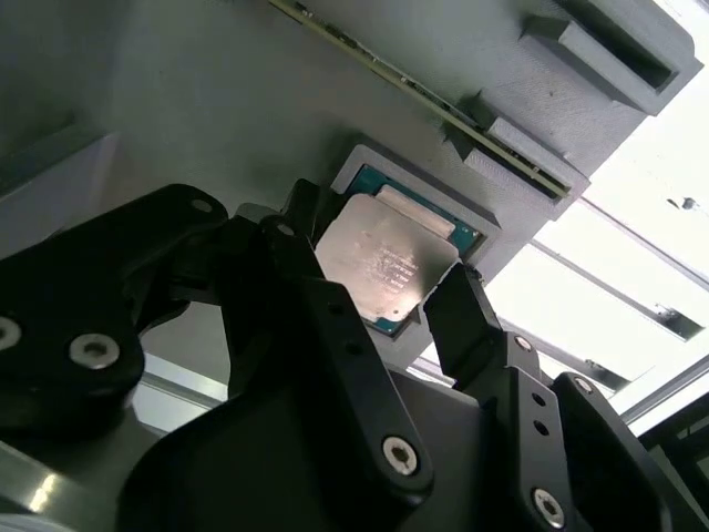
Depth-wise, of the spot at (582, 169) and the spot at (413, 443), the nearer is the spot at (413, 443).
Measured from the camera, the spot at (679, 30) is 11.0 centimeters away.
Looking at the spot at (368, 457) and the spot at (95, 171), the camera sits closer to the spot at (368, 457).
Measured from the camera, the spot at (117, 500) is 5.3 centimeters away.
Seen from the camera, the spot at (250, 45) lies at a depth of 12.8 centimeters.
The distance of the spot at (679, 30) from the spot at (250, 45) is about 11.4 centimeters.
